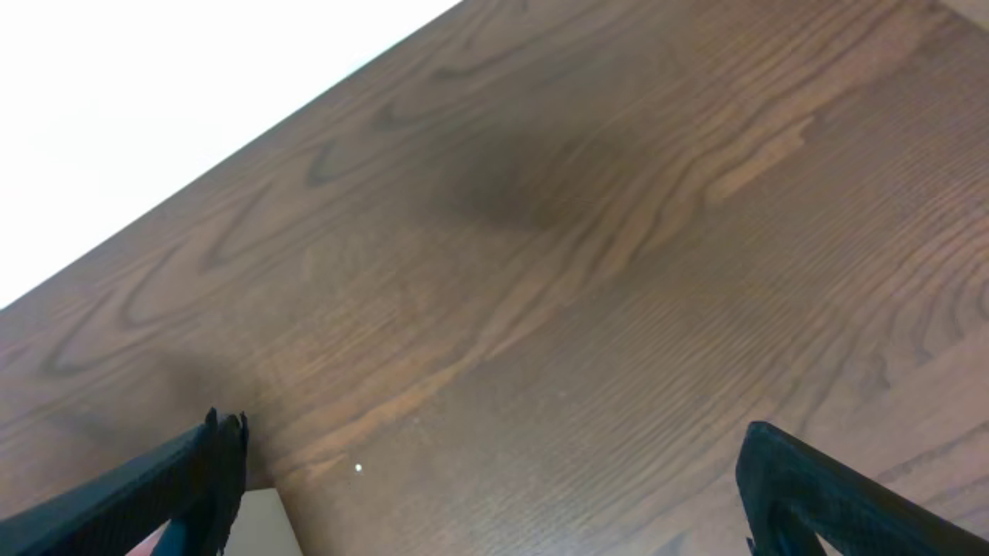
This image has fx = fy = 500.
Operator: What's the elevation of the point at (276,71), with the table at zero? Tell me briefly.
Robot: It's 4.9 centimeters up.
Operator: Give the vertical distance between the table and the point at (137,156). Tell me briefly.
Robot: It's 5.7 centimeters up.
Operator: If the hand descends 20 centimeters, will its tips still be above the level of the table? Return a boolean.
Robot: true
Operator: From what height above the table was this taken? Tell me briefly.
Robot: It's 40.8 centimeters up.
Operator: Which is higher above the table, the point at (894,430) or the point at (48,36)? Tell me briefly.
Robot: It's the point at (48,36).
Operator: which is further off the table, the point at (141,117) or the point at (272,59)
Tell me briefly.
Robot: It's the point at (141,117).
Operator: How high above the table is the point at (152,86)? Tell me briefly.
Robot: It's 10.4 centimeters up.
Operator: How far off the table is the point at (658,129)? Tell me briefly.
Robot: It's 0.0 centimeters up.
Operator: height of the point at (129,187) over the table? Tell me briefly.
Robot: It's 3.3 centimeters up.
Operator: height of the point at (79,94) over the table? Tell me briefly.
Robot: It's 13.3 centimeters up.
